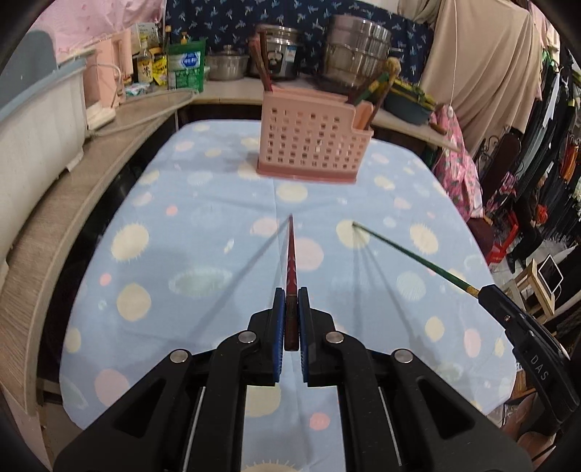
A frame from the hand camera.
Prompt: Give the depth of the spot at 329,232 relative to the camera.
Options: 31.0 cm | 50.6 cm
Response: 31.0 cm

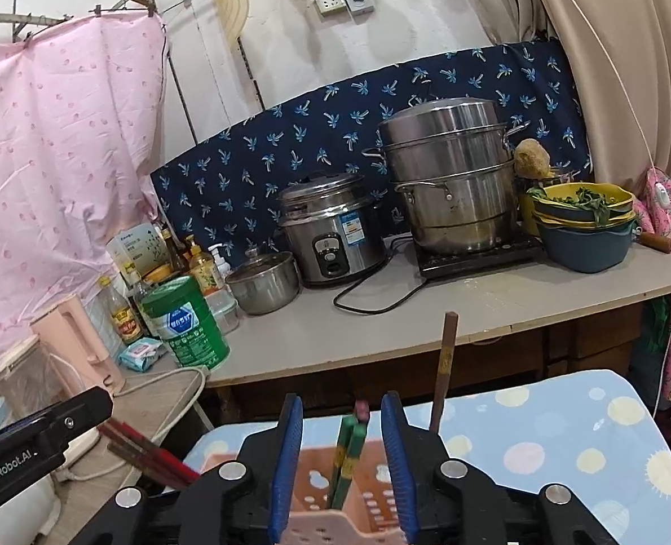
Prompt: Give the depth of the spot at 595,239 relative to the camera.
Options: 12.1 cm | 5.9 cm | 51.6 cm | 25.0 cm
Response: 51.6 cm

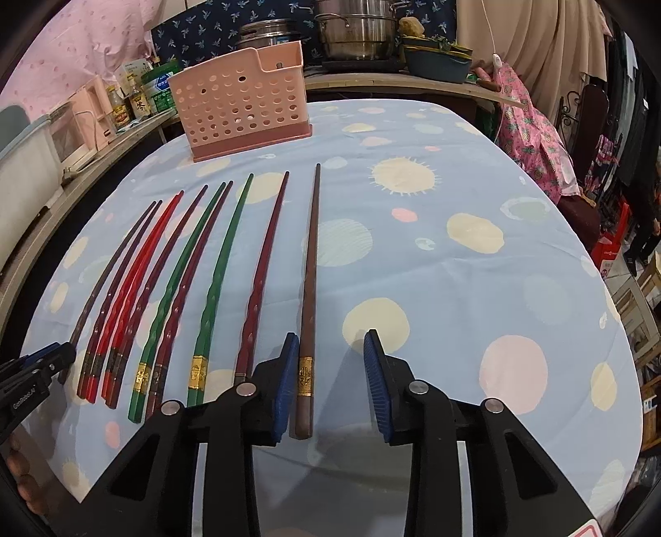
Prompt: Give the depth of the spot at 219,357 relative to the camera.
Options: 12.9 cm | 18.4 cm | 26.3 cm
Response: 12.9 cm

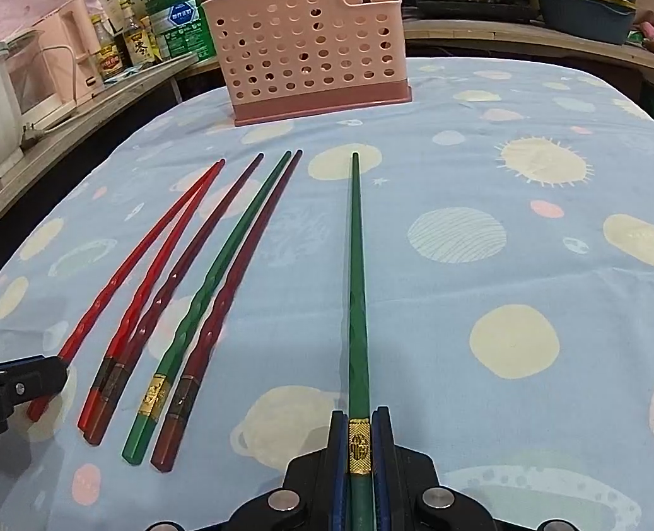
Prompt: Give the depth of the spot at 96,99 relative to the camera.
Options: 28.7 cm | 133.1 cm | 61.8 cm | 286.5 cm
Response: 61.8 cm

